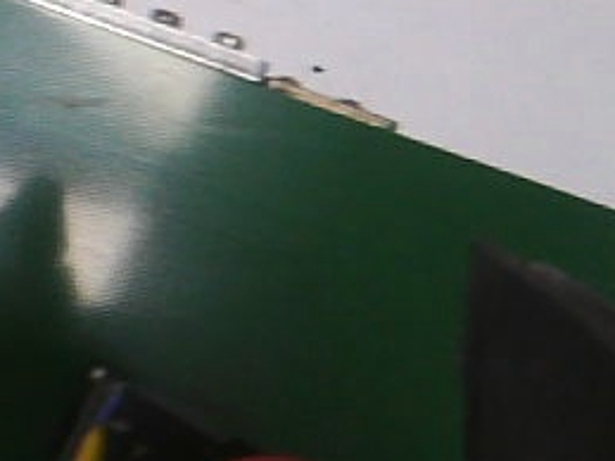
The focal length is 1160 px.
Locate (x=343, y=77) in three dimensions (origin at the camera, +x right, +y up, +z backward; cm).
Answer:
(1.0, 4.2, -32.6)

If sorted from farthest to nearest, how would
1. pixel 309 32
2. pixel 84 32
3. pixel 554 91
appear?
pixel 554 91 → pixel 309 32 → pixel 84 32

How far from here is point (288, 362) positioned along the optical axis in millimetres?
250

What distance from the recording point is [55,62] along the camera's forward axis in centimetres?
22.6

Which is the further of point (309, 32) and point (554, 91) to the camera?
point (554, 91)

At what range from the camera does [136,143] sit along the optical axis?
234 millimetres

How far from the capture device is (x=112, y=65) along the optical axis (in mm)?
231

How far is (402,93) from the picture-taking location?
33.3 centimetres

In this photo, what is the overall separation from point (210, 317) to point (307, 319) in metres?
0.021

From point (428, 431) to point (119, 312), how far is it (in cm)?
7.3

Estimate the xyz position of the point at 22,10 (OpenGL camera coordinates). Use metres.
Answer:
(-0.056, 0.043, -0.222)

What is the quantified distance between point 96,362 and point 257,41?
0.116m

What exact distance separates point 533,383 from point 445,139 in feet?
0.755

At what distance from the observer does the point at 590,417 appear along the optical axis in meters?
0.103

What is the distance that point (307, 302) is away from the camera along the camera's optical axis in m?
0.251

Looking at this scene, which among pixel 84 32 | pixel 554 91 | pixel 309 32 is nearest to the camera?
pixel 84 32

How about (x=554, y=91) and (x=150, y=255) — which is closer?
(x=150, y=255)

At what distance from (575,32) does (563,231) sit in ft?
0.339

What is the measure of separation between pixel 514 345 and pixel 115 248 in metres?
0.130

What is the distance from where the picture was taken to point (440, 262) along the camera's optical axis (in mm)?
262

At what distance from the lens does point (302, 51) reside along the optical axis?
0.321m

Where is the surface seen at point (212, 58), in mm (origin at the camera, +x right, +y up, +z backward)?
(-19, 35, -239)
